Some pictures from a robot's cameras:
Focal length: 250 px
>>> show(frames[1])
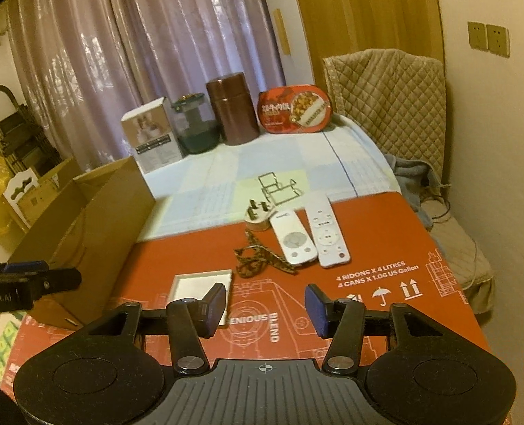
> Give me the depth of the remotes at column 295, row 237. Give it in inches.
13.9
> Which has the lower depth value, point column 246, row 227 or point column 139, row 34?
point column 246, row 227
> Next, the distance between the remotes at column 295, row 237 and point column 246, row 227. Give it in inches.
3.8
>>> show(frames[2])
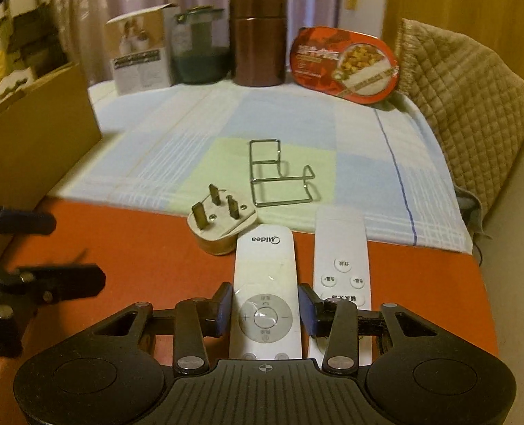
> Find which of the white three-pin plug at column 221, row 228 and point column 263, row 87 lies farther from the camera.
point column 263, row 87
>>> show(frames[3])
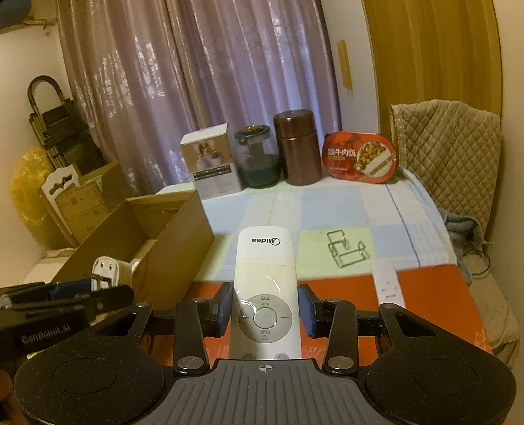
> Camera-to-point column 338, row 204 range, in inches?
23.2
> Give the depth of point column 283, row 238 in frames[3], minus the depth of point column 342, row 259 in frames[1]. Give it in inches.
-5.8
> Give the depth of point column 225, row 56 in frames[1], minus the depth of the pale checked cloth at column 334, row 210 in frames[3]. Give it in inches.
28.4
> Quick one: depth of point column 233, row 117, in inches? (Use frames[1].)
26.0
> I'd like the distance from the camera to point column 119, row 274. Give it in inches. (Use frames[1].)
15.7
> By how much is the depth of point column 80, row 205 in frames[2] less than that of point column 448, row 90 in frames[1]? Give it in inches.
16.6
